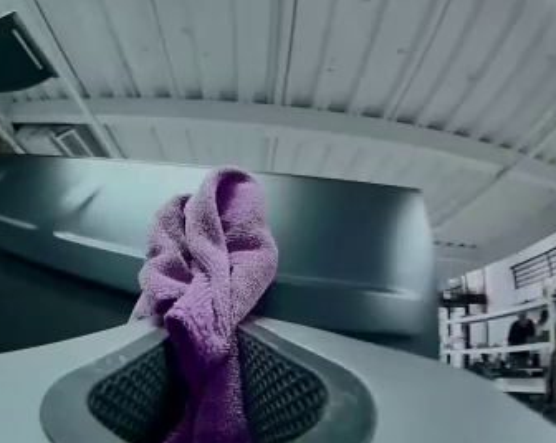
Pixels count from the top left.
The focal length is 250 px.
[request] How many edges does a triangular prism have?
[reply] Nine edges
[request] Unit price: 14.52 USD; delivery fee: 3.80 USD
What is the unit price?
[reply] The unit price is 14.52 USD.
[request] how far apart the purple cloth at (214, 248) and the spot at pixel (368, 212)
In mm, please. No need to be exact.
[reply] 131 mm
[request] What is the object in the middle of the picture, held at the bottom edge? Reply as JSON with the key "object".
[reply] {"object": "purple cloth"}
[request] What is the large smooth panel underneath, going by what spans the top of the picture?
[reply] A pale ridged ceiling
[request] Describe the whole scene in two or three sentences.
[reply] A gripper at the bottom of the view holds a bunched purple cloth in front of a large, smooth, grey-green panel. Overhead is a pale, ridged ceiling with beams. On the right, the view opens onto a brighter area with white railings and a person in dark clothing.
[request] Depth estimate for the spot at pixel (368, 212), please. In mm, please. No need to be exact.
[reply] 195 mm
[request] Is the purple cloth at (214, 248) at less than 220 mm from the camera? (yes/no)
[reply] yes
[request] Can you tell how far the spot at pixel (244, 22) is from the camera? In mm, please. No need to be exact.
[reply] 1045 mm
